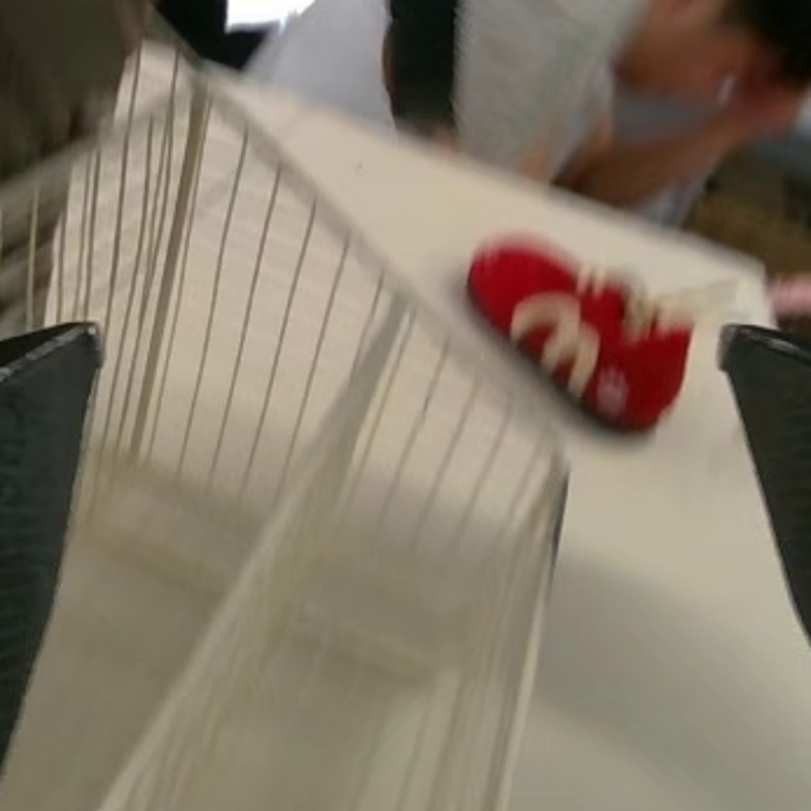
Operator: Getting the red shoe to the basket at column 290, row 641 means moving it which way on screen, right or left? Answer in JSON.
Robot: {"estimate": "left"}
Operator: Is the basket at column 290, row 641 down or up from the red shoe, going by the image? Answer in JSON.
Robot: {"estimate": "down"}
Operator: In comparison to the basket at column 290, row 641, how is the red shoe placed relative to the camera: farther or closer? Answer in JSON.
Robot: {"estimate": "farther"}
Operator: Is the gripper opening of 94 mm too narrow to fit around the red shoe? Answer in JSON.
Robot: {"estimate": false}
